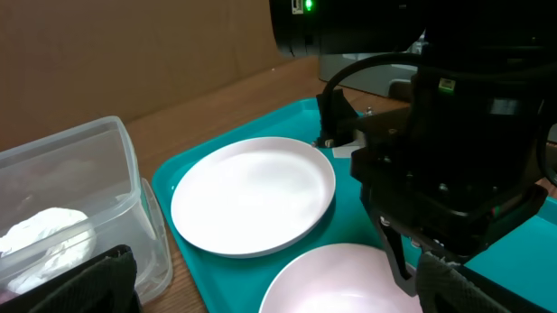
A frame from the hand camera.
Prompt: Which has the lower depth value, the surface at (212, 304) or the surface at (80, 291)? Reply in plain English.
Response: In the depth comparison of the surface at (212, 304) and the surface at (80, 291), the closer one is the surface at (80, 291).

Prompt: Which has the lower depth value, the surface at (445, 226) or the surface at (60, 224)? Reply in plain English.
Response: In the depth comparison of the surface at (445, 226) and the surface at (60, 224), the closer one is the surface at (445, 226).

Prompt: Which has the lower depth value, the surface at (25, 127) or the surface at (365, 182)? Reply in plain English.
Response: In the depth comparison of the surface at (25, 127) and the surface at (365, 182), the closer one is the surface at (365, 182).

Prompt: Give the depth of the surface at (329, 230) relative to the camera. Reply in plain English.
Response: The camera sees the surface at (329, 230) at a depth of 0.293 meters.

Prompt: Kindly provide the distance between the surface at (25, 127) and the surface at (60, 224). Reply in plain English.
Response: The 3D distance between the surface at (25, 127) and the surface at (60, 224) comes to 0.317 meters.

